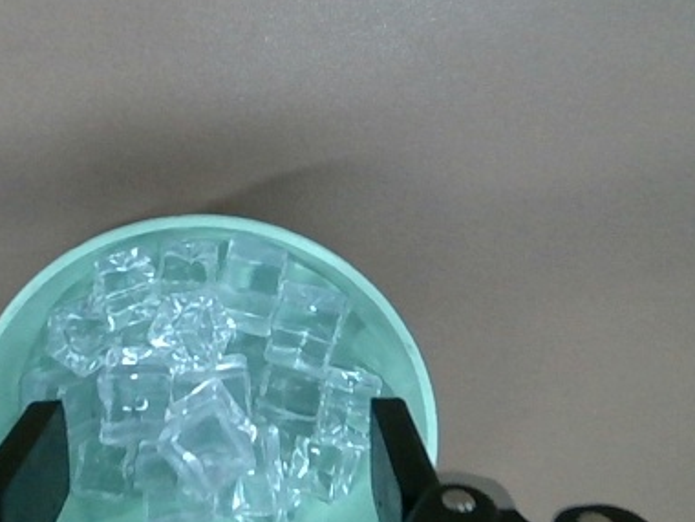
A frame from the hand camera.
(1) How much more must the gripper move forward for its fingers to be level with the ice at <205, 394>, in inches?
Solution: about 2.6 in
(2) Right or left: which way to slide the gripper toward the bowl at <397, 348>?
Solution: right
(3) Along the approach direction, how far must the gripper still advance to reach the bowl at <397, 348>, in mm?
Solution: about 43 mm
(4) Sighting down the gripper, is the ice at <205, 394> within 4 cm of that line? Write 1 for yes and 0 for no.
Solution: 1
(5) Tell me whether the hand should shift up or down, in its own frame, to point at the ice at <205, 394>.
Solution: down
